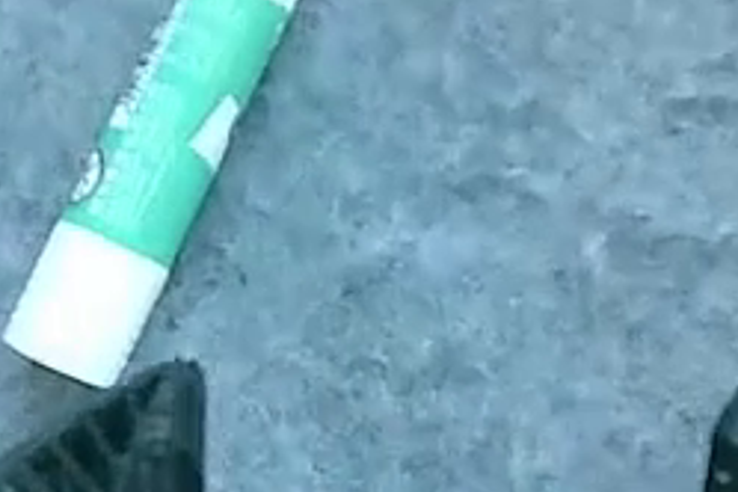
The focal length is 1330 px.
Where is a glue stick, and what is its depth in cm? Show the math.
Position in the image: (158, 137)
Edges: (110, 117), (217, 168)
Size in pixels = √((217 - 110)² + (168 - 117)²) = 119 px
Physical size ≈ 1.9 cm
Distance from the camera = focal length × physical size / size in pixels = 1330 × 1.9 / 119 = 21.2 cm
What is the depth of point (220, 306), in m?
0.222
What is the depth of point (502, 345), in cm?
20.7
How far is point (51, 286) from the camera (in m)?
0.212
